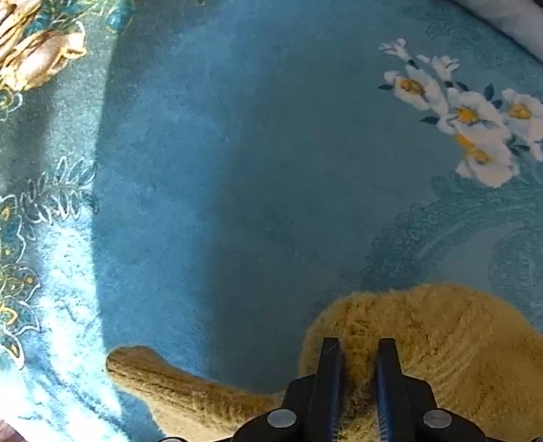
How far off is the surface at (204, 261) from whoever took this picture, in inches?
The depth is 11.7 in.

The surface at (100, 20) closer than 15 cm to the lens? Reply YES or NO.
NO

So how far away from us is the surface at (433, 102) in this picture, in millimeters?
I'd say 313 mm.

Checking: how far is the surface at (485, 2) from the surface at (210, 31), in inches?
They're about 12.4 in apart.

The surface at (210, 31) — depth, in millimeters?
342 mm, roughly.

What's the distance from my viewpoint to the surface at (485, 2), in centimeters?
The camera is 31.8 cm from the surface at (485, 2).

